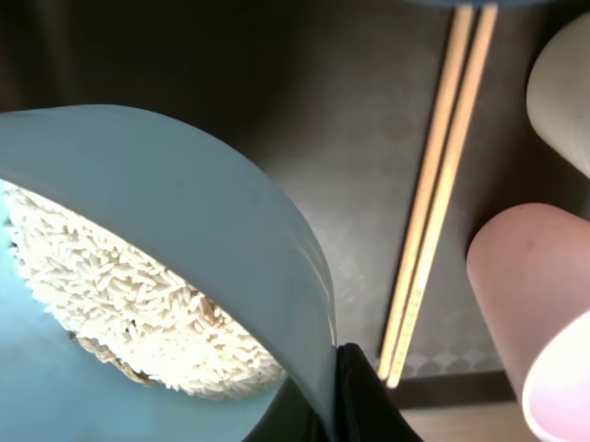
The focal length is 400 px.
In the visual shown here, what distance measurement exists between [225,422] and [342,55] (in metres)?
0.142

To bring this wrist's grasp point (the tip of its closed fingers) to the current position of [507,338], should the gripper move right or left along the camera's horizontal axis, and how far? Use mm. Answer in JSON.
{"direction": "right", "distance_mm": 73}

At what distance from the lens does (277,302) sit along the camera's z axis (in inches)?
2.78

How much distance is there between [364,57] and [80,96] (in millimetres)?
116

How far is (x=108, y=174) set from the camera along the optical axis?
68mm

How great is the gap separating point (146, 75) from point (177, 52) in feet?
0.053

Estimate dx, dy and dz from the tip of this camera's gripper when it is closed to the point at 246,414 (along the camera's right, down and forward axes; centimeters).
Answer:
(-2.3, 3.0, 3.8)

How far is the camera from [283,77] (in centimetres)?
16.3

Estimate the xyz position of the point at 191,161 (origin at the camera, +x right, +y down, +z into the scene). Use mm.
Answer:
(-21, -12, 83)

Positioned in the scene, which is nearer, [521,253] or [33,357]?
[33,357]

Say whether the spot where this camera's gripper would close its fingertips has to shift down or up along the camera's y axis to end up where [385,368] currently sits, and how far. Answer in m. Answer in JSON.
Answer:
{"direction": "down", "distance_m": 0.053}

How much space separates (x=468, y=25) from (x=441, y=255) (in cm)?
10.7

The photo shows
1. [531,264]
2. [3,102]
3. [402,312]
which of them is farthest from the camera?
[402,312]

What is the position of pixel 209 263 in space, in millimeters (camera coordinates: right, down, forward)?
(-13, 7, 65)

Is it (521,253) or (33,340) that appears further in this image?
(521,253)

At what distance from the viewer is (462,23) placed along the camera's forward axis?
0.489 ft

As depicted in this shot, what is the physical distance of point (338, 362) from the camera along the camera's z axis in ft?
0.271

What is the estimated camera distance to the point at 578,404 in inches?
5.43

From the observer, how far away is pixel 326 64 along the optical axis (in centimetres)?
16.1

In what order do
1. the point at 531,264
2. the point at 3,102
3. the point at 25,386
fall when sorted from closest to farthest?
the point at 25,386 → the point at 531,264 → the point at 3,102

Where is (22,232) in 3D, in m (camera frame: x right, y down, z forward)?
(-0.072, 0.003, 0.112)

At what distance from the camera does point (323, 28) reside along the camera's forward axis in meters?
0.155

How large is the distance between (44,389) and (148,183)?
0.097m

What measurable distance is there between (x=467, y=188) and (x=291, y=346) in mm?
147

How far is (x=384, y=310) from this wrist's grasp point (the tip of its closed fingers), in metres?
0.128

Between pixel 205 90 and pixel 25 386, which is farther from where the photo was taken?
pixel 205 90

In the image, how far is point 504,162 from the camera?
0.579 ft
